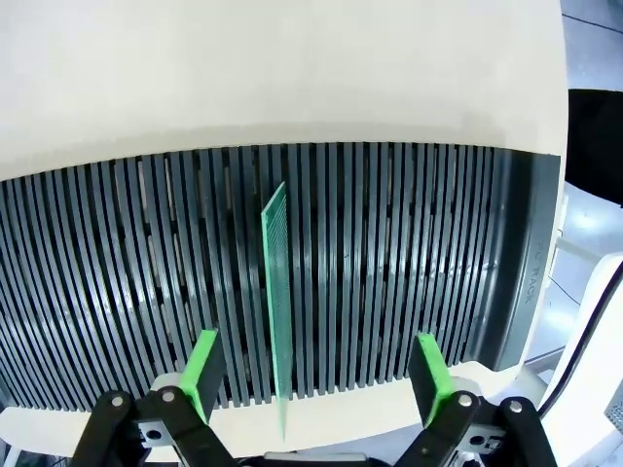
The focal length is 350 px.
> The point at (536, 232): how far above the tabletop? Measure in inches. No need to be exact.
2 in
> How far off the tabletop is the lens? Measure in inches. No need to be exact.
8 in
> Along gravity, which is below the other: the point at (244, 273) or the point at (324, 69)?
The point at (324, 69)
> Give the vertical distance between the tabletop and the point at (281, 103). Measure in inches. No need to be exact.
0 in
